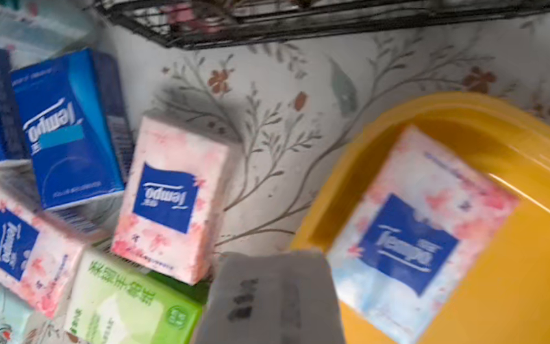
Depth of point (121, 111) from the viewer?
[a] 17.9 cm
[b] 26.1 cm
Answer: b
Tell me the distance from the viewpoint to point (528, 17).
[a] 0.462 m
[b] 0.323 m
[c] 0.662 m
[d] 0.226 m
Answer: d
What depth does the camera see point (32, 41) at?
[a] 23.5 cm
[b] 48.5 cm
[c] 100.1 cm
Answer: a
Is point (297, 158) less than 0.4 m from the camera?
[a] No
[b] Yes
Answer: b
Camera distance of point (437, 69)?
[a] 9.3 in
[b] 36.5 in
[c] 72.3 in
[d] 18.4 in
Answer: a
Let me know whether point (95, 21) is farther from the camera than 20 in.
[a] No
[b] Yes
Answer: a
